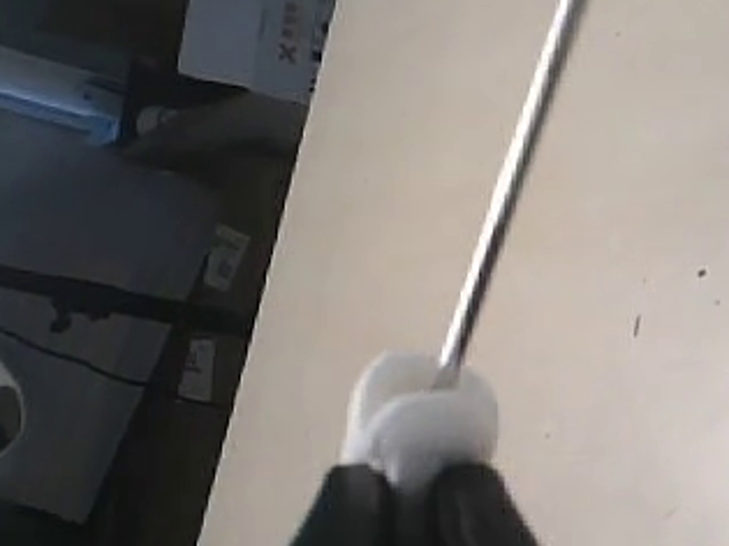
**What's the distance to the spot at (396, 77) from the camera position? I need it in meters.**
0.84 meters

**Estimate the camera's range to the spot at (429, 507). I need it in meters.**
0.11 meters

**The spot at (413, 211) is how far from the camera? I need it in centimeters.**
74 centimeters

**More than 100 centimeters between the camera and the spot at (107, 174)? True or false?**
true

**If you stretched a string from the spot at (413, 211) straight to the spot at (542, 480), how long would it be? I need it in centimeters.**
27 centimeters

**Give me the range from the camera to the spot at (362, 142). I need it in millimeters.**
880 millimeters

